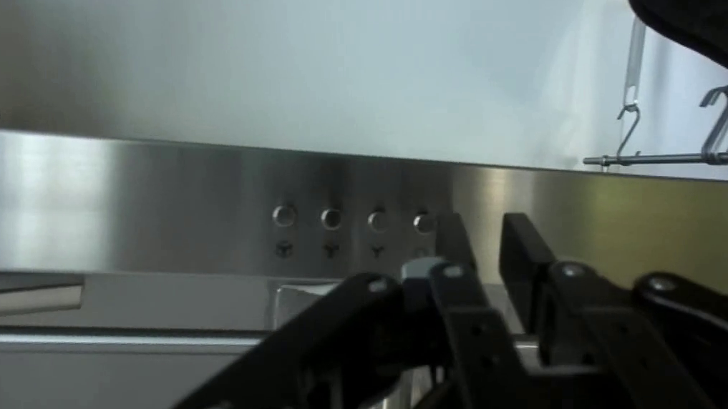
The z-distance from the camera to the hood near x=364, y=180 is 0.199 m.
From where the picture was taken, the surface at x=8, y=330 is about 0.203 m away.
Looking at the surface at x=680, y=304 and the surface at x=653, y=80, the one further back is the surface at x=653, y=80.
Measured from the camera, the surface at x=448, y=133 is 0.694 m away.
